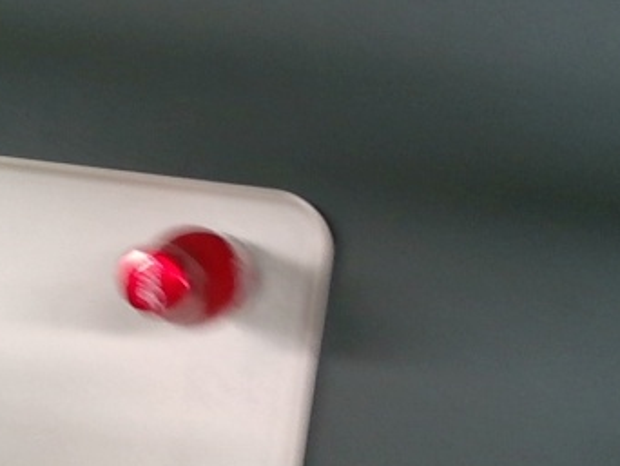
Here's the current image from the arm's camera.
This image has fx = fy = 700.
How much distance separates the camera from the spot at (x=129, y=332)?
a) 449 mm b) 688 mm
a
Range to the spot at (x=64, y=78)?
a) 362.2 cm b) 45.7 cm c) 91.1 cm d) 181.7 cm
b
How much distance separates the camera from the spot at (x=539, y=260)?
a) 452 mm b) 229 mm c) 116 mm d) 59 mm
a
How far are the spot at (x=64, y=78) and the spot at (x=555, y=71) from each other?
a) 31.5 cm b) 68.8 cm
a
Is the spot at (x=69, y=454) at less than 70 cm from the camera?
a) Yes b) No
a
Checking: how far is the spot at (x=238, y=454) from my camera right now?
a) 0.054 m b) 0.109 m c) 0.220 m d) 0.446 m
d
